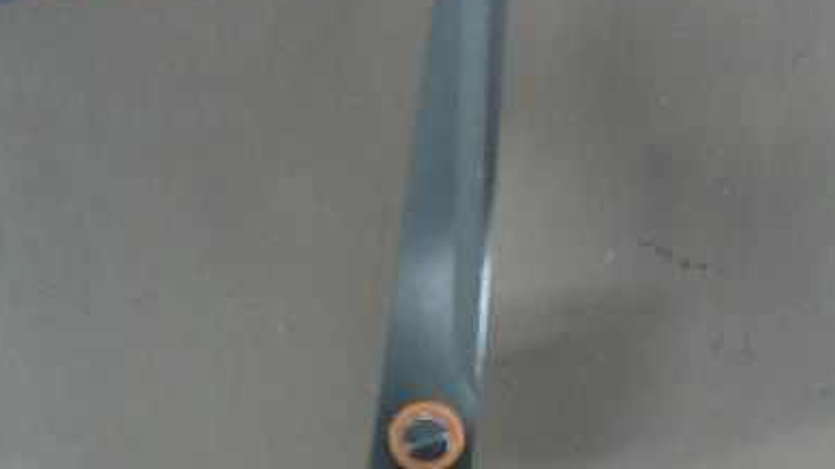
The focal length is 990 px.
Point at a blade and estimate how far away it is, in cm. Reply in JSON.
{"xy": [437, 337], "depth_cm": 13.7}
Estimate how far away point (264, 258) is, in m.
0.181
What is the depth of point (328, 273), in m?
0.181
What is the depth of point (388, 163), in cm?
17.5
